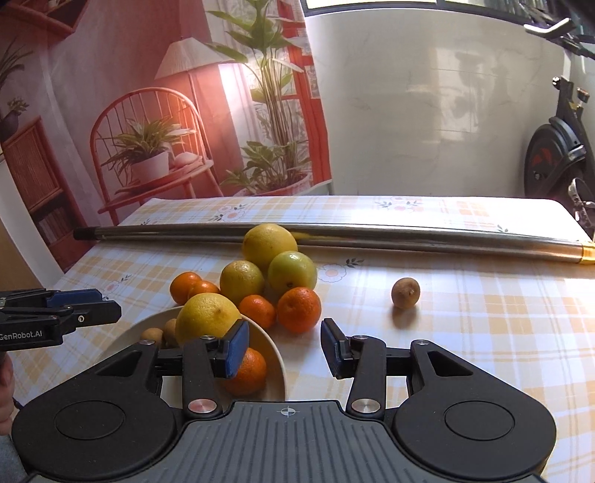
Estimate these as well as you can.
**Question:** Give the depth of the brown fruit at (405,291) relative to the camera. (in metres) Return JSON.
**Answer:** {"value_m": 0.225}

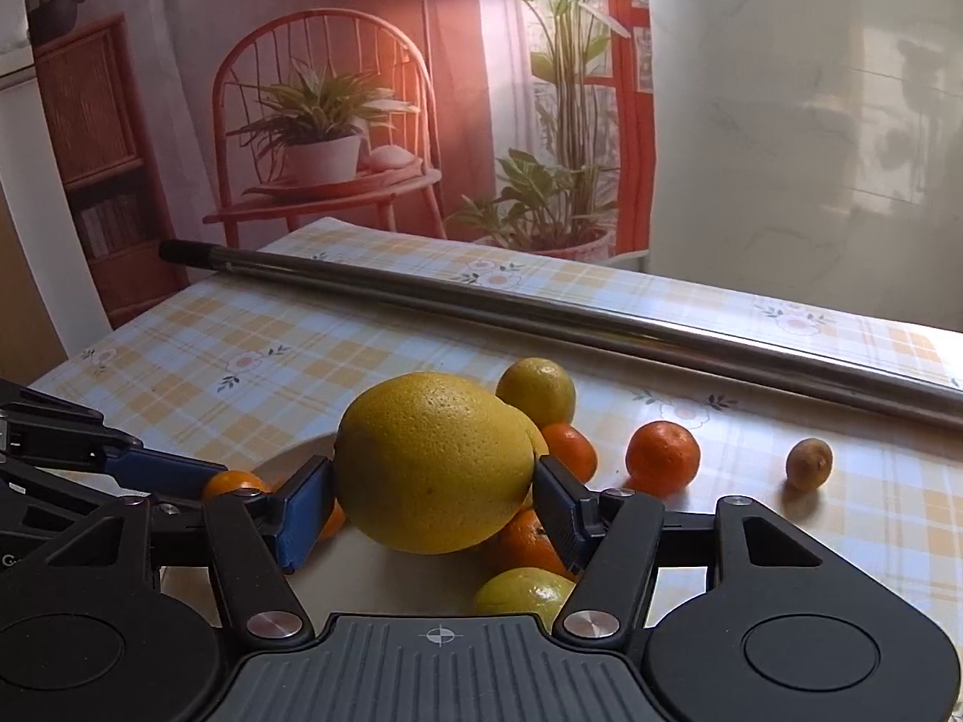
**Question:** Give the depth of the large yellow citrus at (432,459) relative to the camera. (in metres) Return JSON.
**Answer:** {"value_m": 0.124}

